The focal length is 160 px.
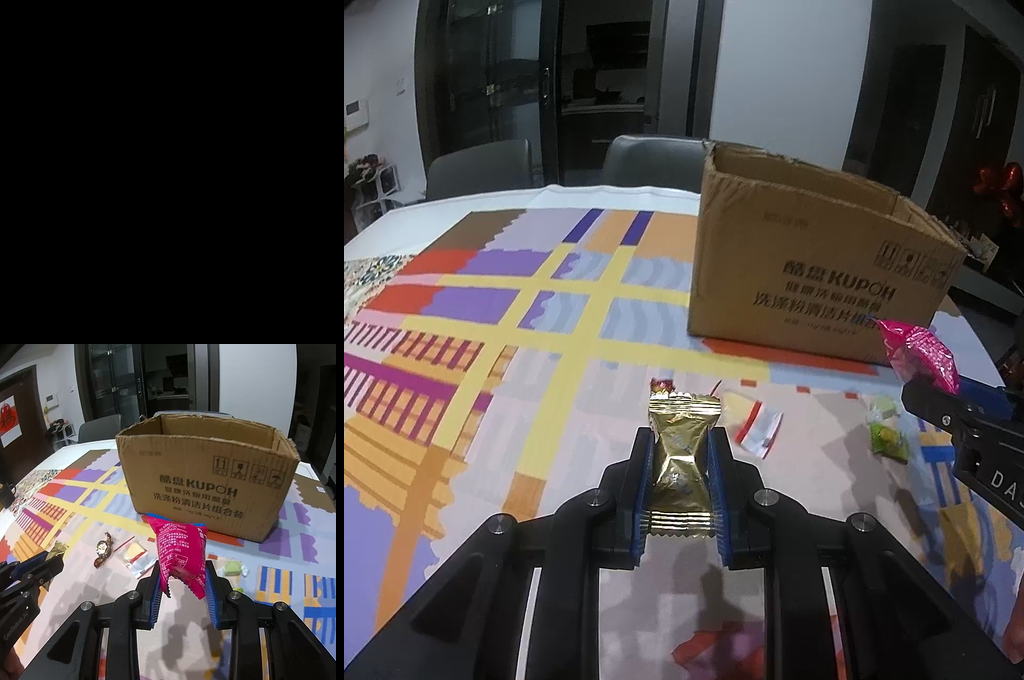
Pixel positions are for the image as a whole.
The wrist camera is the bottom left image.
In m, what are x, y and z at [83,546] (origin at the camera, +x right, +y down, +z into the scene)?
(-0.154, 0.059, 0.253)

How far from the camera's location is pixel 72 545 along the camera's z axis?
257 mm

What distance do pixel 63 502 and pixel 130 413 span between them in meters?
1.84

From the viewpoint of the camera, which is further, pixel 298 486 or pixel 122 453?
pixel 298 486

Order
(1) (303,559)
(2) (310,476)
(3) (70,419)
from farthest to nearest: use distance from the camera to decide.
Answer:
(3) (70,419) → (2) (310,476) → (1) (303,559)

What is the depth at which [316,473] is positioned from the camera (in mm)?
1637

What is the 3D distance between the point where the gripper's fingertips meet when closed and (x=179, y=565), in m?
0.04

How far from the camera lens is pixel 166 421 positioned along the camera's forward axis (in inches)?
11.09

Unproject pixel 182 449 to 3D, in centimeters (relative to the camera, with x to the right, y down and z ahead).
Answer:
(1.5, -6.9, 16.4)

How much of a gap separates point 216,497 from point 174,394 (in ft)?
11.86

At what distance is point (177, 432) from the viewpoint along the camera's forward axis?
0.955 ft

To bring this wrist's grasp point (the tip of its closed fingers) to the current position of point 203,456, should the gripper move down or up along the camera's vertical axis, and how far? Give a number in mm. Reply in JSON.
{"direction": "up", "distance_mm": 105}

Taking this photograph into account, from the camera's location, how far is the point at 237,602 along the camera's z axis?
61mm

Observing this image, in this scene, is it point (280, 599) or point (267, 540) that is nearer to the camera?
point (280, 599)

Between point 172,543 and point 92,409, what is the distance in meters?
2.12

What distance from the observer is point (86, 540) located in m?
0.26

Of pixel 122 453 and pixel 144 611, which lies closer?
pixel 144 611

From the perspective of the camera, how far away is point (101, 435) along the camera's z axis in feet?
2.64

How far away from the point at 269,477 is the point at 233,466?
4.1cm

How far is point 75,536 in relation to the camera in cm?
27.3

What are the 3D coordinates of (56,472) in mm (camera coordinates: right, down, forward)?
(-490, -181, 557)

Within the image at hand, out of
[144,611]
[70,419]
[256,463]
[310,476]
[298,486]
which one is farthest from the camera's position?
[70,419]

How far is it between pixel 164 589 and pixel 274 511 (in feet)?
0.52

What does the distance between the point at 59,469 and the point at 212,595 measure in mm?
755

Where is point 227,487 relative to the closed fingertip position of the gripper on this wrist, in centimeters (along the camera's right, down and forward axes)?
(5.4, -7.4, 4.8)

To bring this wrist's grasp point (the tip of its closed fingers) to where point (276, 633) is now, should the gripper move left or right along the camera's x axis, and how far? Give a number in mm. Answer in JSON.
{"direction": "right", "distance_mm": 31}

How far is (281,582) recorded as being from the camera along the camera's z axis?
0.541 ft
